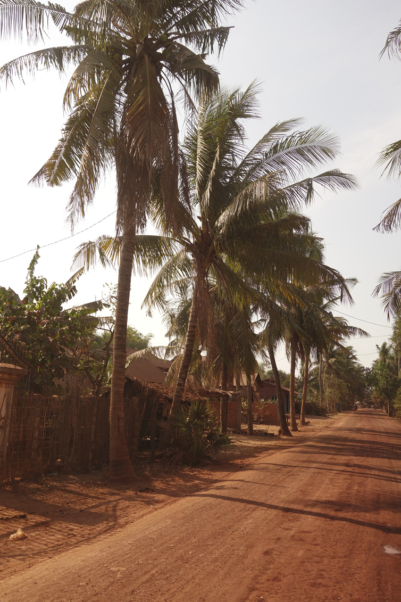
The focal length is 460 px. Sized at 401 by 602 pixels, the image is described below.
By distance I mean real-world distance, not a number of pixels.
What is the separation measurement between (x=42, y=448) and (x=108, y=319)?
5.98 meters

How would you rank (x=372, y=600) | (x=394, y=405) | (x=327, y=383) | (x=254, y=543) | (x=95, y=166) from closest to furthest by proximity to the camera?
(x=372, y=600), (x=254, y=543), (x=95, y=166), (x=394, y=405), (x=327, y=383)

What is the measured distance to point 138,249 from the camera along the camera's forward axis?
518 inches

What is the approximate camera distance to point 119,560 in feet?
15.2

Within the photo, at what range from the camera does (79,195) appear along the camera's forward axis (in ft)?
27.9

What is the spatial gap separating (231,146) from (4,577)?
11545 mm

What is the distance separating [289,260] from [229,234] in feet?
5.92

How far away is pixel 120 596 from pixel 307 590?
5.24ft

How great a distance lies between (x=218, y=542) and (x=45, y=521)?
2492 mm

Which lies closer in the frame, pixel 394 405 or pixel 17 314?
pixel 17 314

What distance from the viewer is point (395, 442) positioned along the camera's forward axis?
18.9m

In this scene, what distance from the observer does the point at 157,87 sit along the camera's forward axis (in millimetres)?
8827

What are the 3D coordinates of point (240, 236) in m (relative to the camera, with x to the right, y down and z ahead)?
(1.09, -1.77, 12.55)

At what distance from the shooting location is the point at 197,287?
12332 millimetres

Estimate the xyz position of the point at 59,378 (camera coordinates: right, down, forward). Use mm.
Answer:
(-3351, 1840, 10857)

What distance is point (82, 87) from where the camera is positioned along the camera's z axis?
8893mm

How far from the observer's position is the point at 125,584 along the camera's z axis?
4.03m

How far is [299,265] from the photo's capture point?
1257 centimetres

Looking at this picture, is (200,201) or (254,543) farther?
(200,201)

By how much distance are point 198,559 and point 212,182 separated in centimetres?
1001

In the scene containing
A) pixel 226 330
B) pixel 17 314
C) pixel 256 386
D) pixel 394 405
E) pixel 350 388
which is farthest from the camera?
pixel 350 388

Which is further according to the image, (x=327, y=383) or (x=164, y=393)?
(x=327, y=383)

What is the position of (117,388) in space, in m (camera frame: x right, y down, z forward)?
(-1.74, 1.83, 9.58)
